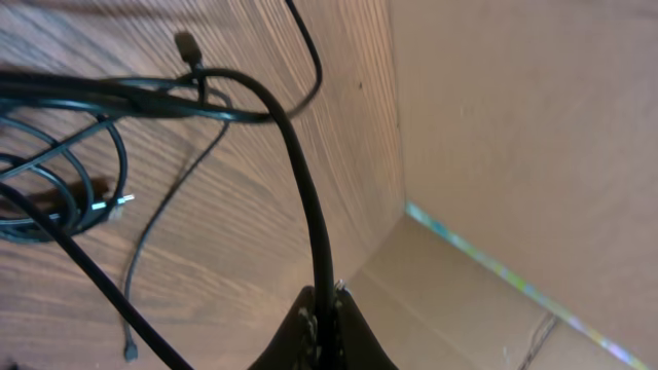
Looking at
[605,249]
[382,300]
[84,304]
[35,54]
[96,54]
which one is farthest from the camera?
[382,300]

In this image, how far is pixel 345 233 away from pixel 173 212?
0.436 metres

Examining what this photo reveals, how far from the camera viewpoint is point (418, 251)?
0.943 metres

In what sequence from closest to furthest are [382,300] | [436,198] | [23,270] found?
1. [23,270]
2. [436,198]
3. [382,300]

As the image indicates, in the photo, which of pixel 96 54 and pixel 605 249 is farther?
pixel 605 249

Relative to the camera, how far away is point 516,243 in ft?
2.188

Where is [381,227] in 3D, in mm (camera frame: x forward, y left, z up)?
(889, -138, -112)

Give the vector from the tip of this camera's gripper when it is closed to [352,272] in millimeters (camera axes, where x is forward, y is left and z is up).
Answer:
(810, -61, -203)

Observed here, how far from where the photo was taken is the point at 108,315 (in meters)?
0.326

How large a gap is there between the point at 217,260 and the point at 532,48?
0.417 m

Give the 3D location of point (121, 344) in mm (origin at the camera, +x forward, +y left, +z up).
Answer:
(364, 229, -175)

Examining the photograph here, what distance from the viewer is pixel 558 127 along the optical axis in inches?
14.81

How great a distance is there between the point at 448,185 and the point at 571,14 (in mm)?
428

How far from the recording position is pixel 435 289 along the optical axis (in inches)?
34.99

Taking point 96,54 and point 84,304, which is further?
point 84,304

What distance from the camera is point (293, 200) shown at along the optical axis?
0.475 meters

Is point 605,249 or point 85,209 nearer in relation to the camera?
point 85,209

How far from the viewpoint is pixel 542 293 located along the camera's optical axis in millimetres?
783

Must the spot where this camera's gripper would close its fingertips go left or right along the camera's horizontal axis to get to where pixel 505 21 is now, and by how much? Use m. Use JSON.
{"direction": "right", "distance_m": 0.170}

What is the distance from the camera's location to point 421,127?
574mm

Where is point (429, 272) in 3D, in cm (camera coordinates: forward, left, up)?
(91.1, -27.1, -23.9)

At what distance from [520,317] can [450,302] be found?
0.540 ft

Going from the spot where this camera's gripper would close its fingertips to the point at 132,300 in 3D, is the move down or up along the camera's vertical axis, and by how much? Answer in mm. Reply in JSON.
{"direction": "down", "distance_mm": 84}

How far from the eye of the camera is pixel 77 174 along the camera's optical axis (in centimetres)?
23.4

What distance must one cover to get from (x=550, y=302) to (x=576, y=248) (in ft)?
1.120

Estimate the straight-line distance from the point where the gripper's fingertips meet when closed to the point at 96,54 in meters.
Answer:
0.214

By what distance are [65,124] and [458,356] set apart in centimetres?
89.4
